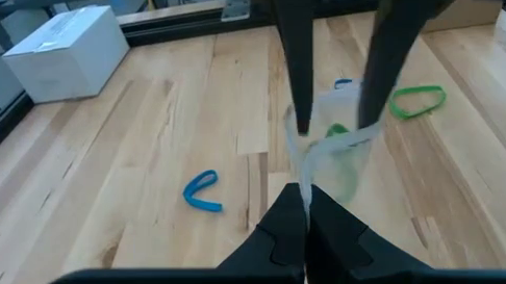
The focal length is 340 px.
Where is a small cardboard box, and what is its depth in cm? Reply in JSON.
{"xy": [64, 61], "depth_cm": 46.0}
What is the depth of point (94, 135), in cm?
42.5
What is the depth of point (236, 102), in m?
0.432
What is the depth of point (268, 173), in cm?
33.1
